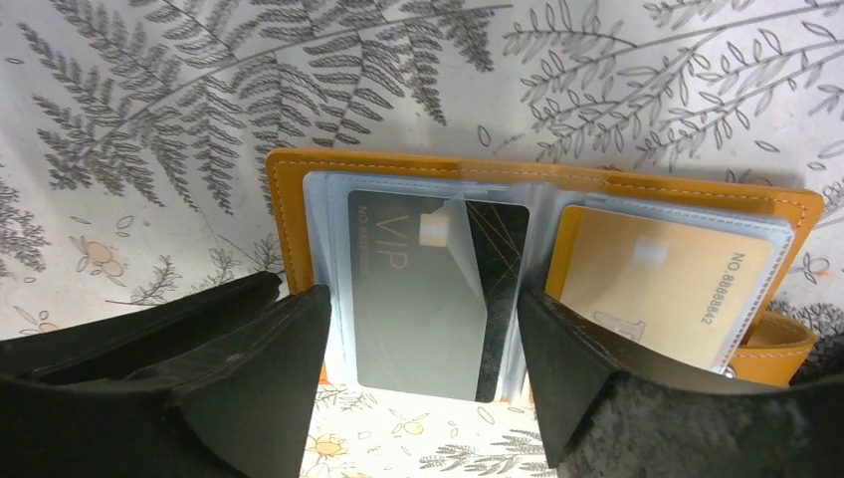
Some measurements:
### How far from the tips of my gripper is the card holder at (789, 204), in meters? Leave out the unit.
0.110

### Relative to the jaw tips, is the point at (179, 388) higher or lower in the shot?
lower

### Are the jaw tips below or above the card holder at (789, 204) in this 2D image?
below

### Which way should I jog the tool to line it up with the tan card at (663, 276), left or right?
right

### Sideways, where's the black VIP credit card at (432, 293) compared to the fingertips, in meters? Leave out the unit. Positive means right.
+0.003

